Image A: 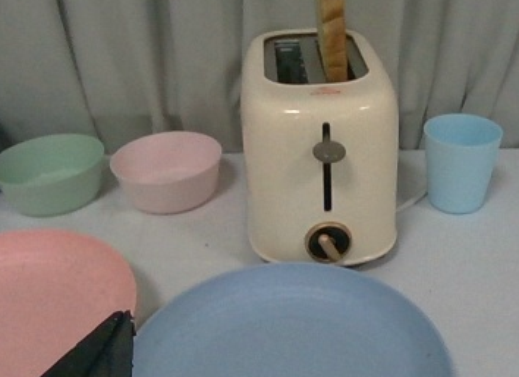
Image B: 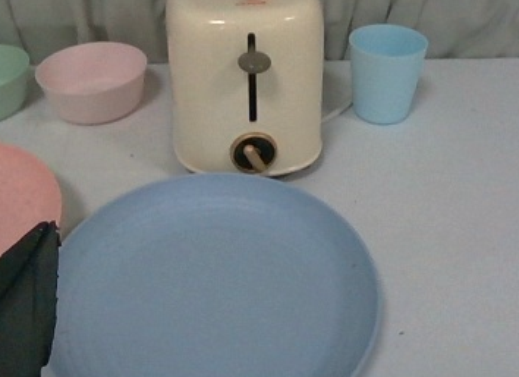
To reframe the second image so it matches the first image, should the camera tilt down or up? Up.
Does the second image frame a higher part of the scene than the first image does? No.
